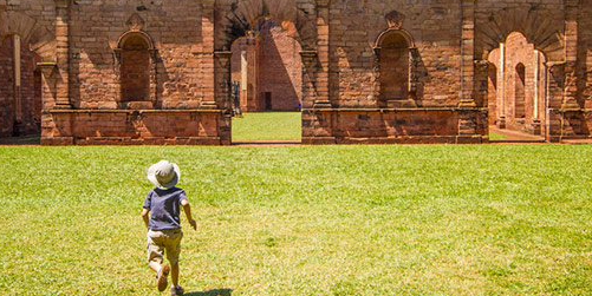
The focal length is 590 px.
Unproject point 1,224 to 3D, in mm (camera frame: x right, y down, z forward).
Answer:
(-3773, 972, 8074)

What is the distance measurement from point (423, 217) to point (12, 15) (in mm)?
15399

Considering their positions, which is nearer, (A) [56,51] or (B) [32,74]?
(A) [56,51]

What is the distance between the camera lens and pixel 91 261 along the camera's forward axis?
21.2ft

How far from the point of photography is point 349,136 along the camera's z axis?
17.6 metres

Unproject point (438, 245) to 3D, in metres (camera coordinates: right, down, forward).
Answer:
(1.62, 1.10, 6.61)

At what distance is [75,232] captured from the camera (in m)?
7.61

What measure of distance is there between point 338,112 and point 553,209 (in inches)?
389

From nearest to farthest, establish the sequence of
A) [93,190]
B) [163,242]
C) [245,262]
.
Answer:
[163,242] < [245,262] < [93,190]

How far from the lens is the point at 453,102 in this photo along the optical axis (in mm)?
17378

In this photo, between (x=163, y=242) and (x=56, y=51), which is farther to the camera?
(x=56, y=51)

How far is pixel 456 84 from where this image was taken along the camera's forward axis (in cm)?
1733

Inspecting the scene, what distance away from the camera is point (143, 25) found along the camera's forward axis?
59.1ft

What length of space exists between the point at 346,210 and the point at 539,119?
47.6ft

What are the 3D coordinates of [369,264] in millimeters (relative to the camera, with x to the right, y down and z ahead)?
(757, 1179, 6025)

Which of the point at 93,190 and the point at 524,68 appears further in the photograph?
the point at 524,68

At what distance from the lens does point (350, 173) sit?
1174cm

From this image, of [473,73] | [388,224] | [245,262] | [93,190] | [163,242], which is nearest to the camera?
[163,242]

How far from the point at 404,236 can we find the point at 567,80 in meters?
12.6

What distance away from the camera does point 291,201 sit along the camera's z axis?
30.3ft

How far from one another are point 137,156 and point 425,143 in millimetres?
8146

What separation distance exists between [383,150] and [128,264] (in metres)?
10.3

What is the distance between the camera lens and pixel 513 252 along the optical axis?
6.27 m
